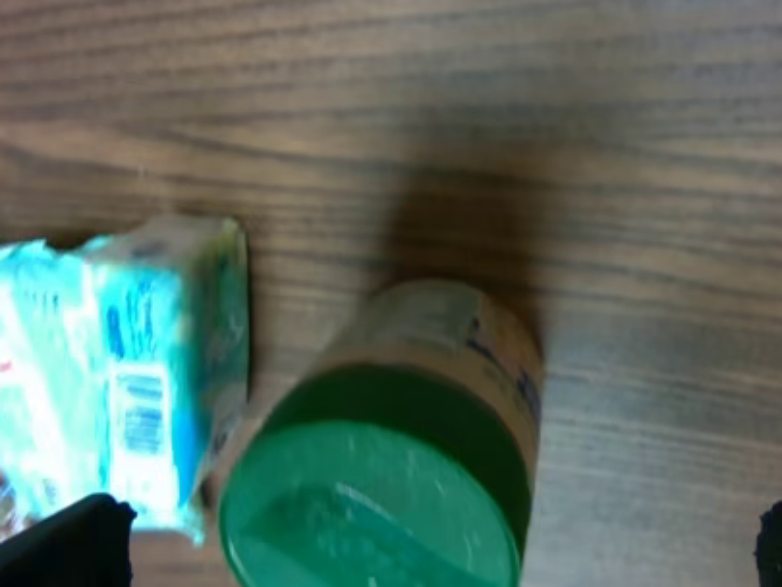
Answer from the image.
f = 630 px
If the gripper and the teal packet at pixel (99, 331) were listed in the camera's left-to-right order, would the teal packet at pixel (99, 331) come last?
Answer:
No
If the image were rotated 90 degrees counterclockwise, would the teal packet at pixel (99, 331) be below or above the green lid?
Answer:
Below
